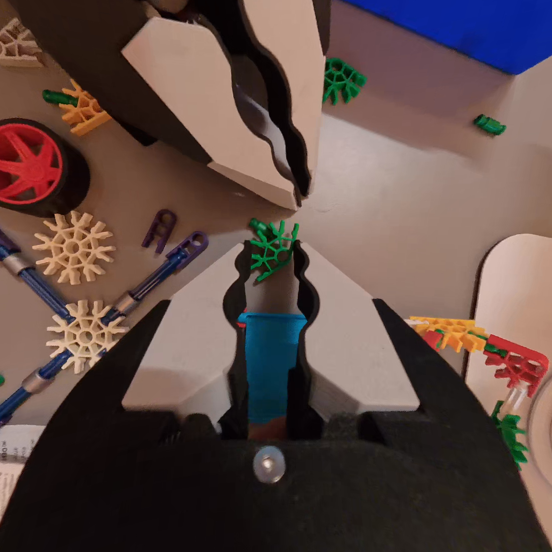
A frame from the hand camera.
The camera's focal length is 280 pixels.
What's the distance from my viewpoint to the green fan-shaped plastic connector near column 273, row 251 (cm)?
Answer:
15.0 centimetres.
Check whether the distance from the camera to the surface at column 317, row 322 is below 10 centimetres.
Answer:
Yes.
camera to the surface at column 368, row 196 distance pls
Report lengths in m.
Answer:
Roughly 0.167 metres from the viewpoint.
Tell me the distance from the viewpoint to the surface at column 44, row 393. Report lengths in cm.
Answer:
I'd estimate 14.8 centimetres.
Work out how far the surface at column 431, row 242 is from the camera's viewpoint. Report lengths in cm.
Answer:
The camera is 17.2 centimetres from the surface at column 431, row 242.
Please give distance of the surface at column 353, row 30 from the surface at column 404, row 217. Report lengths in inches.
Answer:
About 4.5 inches apart.
